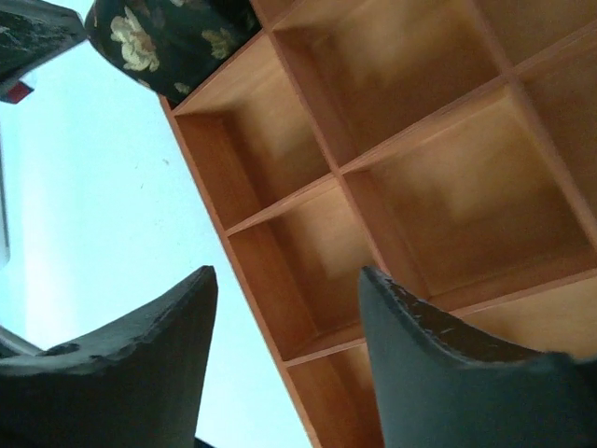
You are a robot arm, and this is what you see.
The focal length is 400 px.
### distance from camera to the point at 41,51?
About 0.159 metres.

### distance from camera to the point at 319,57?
About 0.245 metres.

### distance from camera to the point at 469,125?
About 0.211 metres.

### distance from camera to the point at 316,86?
About 0.229 metres.

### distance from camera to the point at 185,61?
About 0.222 metres.

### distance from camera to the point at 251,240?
About 0.258 metres.

